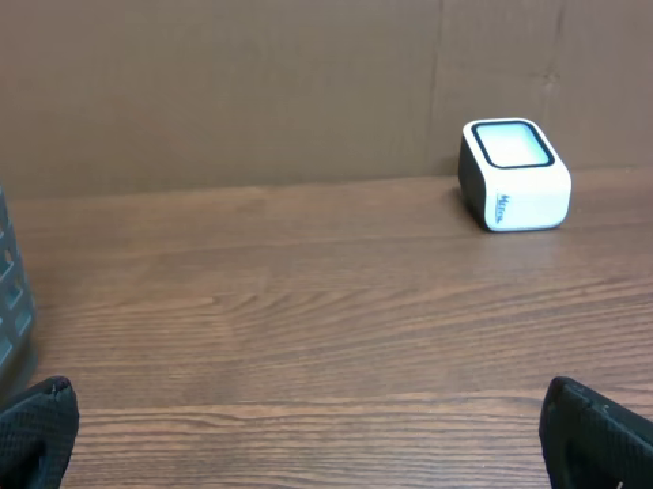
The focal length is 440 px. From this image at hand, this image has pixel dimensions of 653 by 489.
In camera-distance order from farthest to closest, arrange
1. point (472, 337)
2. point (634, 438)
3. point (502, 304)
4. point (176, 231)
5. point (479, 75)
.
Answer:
point (479, 75), point (176, 231), point (502, 304), point (472, 337), point (634, 438)

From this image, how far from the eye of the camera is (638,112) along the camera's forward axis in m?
0.602

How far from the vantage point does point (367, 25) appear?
1.763 feet

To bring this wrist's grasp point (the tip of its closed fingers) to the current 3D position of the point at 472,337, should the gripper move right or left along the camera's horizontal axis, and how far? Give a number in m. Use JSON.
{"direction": "right", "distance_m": 0.119}

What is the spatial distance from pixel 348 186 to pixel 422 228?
145mm

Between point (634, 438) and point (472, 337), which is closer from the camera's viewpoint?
point (634, 438)

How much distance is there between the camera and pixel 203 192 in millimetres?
603

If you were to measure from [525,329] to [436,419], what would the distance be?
0.120 m

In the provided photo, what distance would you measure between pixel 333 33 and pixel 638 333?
1.452ft

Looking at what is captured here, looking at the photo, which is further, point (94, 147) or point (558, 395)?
point (94, 147)

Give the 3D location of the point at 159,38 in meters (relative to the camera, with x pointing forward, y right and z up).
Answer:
(0.534, -0.207, 0.256)

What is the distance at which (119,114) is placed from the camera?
57.7 cm

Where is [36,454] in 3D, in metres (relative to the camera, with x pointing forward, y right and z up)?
(0.080, -0.056, -0.040)

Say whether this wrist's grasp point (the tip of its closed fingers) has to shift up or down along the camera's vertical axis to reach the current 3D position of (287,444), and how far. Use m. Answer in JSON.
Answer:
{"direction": "down", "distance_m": 0.090}

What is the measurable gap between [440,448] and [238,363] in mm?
151

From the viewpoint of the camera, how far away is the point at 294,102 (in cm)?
57.9

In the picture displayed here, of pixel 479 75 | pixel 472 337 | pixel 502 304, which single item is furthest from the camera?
pixel 479 75

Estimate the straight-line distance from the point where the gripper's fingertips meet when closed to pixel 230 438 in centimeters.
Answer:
20.8

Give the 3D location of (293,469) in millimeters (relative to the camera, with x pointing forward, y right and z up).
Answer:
(257, -20, -132)

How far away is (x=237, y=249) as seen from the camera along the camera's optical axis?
0.471 metres

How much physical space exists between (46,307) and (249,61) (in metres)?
0.368

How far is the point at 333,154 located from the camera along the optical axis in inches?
24.19

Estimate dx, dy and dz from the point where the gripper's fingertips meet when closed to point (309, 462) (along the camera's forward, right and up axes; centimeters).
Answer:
(16.5, -0.4, -9.5)

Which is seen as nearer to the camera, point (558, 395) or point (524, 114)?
point (558, 395)

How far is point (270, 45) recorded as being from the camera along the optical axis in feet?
1.784

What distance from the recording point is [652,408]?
0.290 meters

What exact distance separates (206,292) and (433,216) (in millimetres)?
275
